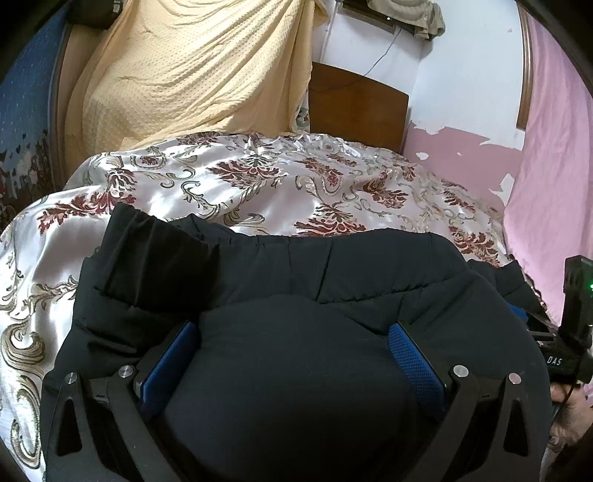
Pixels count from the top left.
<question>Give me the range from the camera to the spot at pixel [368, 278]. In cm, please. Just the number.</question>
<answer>13.9</answer>
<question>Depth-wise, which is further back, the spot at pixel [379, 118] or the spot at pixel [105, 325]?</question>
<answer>spot at pixel [379, 118]</answer>
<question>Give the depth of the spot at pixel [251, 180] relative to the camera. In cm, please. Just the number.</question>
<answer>39.0</answer>
